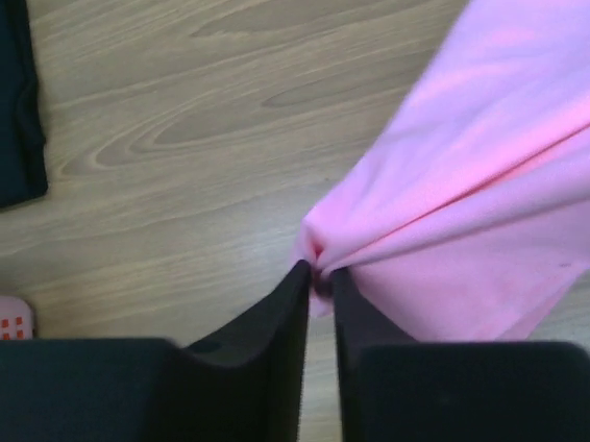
How much lateral travel brings the tool tip in line with the cloth at [22, 137]?
=> Around 25.2 centimeters left.
How far forward, along the gripper's axis, is the cloth at [22, 137] from the tips of the jaws?
=> 18.2 centimeters more.
